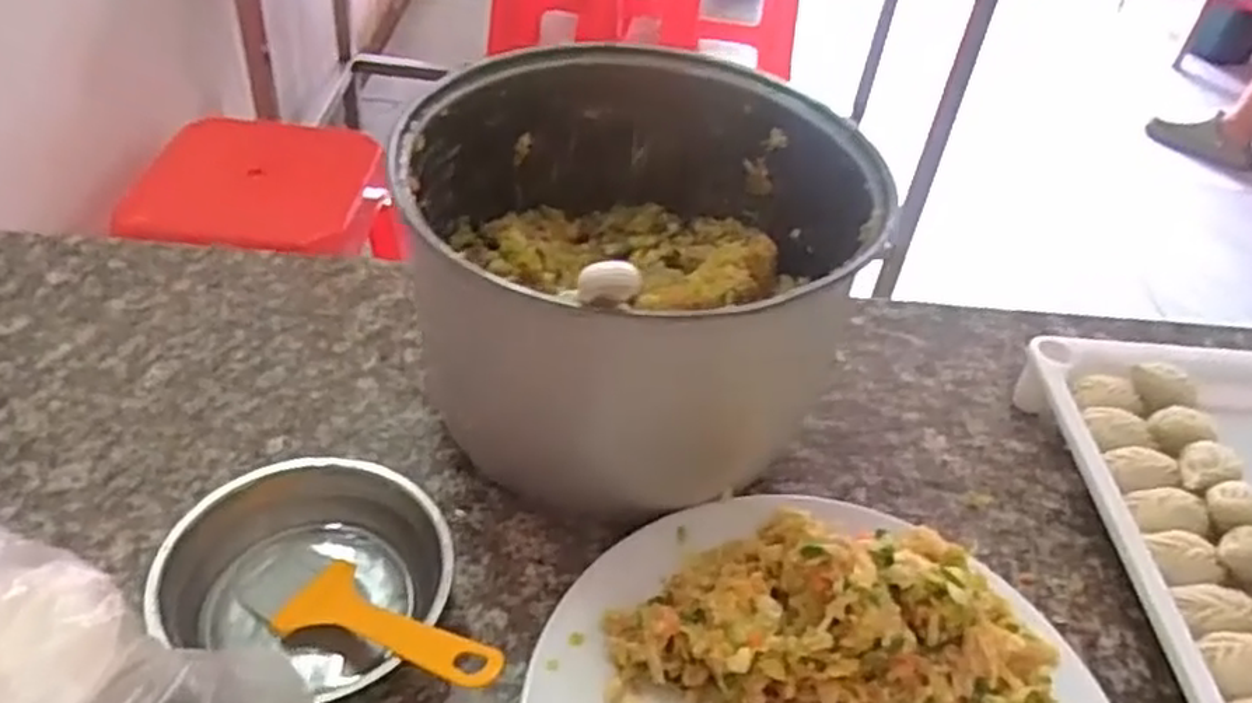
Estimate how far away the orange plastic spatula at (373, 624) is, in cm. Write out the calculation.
Edges: (284, 603), (505, 665)
Actual size ≈ 9.4 cm
Size in pixels = √((505 - 284)² + (665 - 603)²) = 230 px
Focal length ≈ 940 px
Depth = focal length × actual size / size in pixels = 940 × 9.4 / 230 = 38.4 cm
